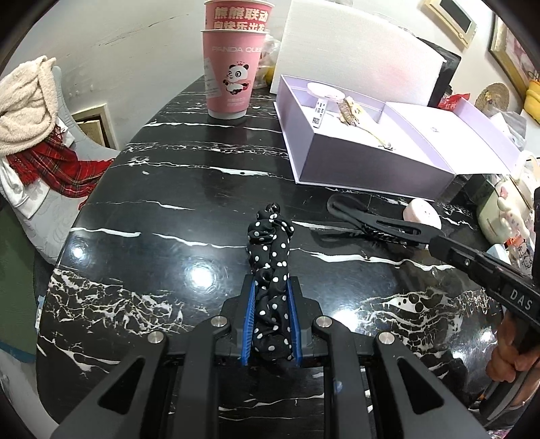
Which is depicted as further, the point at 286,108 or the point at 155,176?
the point at 286,108

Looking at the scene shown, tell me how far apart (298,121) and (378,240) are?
0.142 metres

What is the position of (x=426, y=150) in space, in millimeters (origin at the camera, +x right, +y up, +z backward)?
(242, 121, -233)

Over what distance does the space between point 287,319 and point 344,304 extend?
5.6 centimetres

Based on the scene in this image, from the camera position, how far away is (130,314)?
10.4 centimetres

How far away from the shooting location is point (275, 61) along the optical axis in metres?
0.317

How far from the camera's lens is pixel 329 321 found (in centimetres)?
7.6

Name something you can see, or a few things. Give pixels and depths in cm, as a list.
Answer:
- black desk (162, 188): 16.8 cm
- dotted scrunchie (270, 256): 12.0 cm

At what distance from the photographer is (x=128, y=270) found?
120 mm

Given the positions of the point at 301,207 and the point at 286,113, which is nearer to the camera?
the point at 301,207

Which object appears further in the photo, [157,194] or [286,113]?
[286,113]

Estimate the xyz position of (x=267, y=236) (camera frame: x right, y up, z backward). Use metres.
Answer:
(-0.001, -0.005, -0.125)

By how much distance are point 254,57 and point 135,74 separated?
1.878 ft

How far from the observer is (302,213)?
0.574 ft

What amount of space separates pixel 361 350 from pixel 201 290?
0.099m

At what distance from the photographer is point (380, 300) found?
137 millimetres

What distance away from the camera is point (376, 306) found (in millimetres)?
134

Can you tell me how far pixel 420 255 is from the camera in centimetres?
17.0
